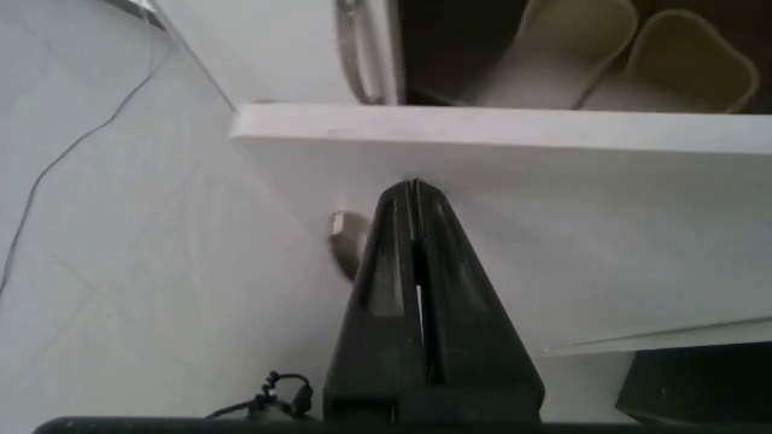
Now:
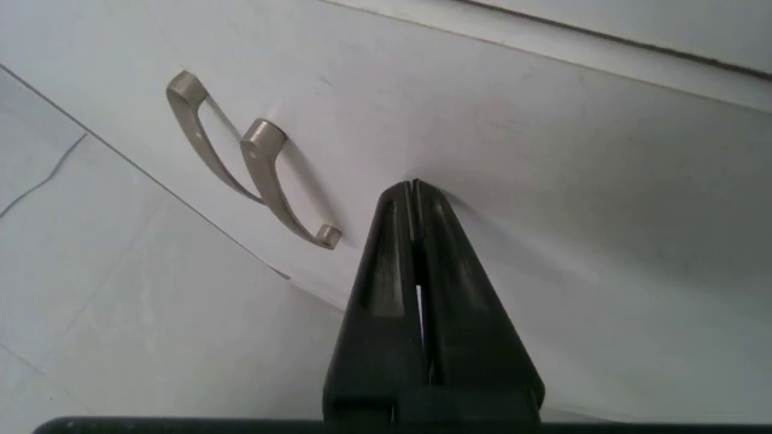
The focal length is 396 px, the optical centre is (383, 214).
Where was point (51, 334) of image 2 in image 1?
[108, 260]
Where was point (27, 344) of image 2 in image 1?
[87, 266]
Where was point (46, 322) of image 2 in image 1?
[104, 249]
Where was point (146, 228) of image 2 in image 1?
[197, 173]
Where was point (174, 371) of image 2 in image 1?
[216, 303]
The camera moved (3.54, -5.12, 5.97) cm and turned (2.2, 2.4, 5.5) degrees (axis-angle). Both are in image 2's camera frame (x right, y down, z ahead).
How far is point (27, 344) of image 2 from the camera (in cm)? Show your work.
Match in image 1: (87, 266)
Lens distortion: small
Without the rotation = (87, 266) rotated by (-2.2, -2.4, -5.5) degrees = (65, 314)
Shift in x = 65 − 27 = 38 px
Pixels from centre = 65 − 383 = -318 px
Depth = (focal length × move right − pixels from centre × move ahead) / shift = (396 × 3.54 − (-318) × 5.97) / 38 = (1401.84 − (-1898.46)) / 38 = 3300.3 / 38 = 86.9 cm
